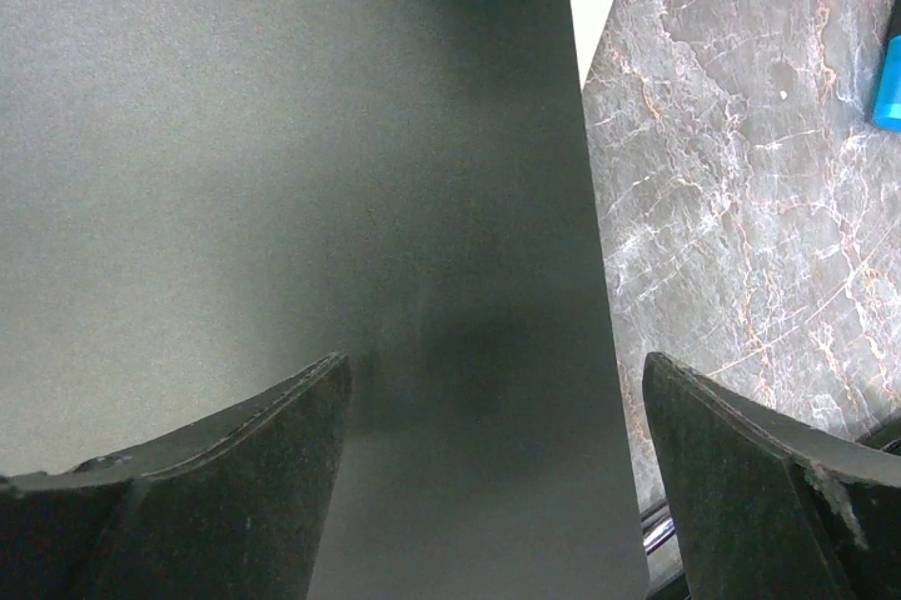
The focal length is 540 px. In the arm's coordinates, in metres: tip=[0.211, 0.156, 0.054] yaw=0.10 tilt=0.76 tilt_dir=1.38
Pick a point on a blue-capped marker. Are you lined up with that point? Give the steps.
Blue-capped marker: pixel (897, 109)
Spot straight below the gripper: (465, 330)
Offset right in the picture ≈ 0.170 m
Offset up in the picture ≈ 0.081 m
Picture right, in the arm's axes = (cos(yaw), sin(yaw)) = (cos(0.10), sin(0.10)) = (0.995, 0.100)
Picture up, in the arm's axes = (-sin(yaw), cos(yaw)) = (-0.100, 0.995)
Move = offset right × picture right + offset up × picture up = 0.170 × (0.995, 0.100) + 0.081 × (-0.100, 0.995) = (0.161, 0.098) m
Goal = tip + move = (0.211, 0.156) + (0.161, 0.098) = (0.372, 0.254) m
Distance to move = √(0.161² + 0.098²) = 0.188 m
Lined up (within 0.02 m)? 0.188 ≥ 0.02, so no
